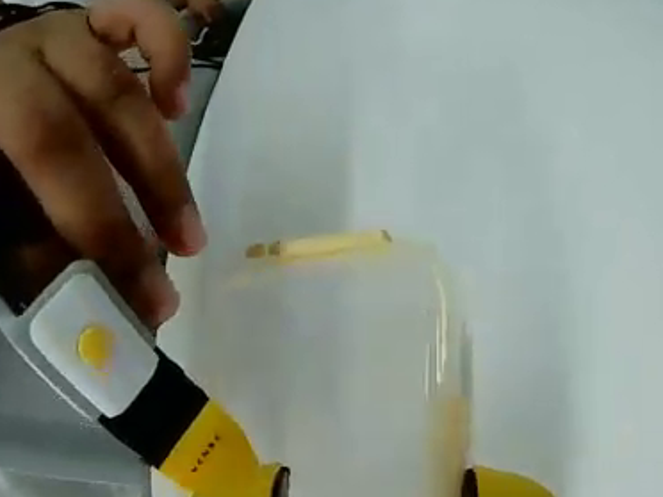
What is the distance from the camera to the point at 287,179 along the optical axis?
27.2 centimetres

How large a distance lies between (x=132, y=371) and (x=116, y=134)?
5.6 centimetres

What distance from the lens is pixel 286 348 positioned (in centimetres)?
22.0

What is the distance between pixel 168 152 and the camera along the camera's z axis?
8.7 cm

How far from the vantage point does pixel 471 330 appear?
18.0 centimetres

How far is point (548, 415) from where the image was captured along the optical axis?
0.147 meters

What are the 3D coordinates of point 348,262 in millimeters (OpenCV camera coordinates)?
(10, 9, 224)

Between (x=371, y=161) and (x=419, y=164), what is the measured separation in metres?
0.034

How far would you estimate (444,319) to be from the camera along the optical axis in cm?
18.8

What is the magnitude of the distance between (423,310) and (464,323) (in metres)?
0.023

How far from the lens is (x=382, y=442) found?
0.175m

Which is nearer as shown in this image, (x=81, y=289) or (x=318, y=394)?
(x=81, y=289)

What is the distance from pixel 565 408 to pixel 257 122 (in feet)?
1.024

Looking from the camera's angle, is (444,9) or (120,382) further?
(444,9)

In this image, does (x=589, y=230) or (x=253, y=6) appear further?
(x=253, y=6)

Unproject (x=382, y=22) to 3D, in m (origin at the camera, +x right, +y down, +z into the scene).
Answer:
(0.043, -0.219, 0.311)

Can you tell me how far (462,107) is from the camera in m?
0.235

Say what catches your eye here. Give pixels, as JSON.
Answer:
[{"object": "clear container", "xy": [339, 419]}]
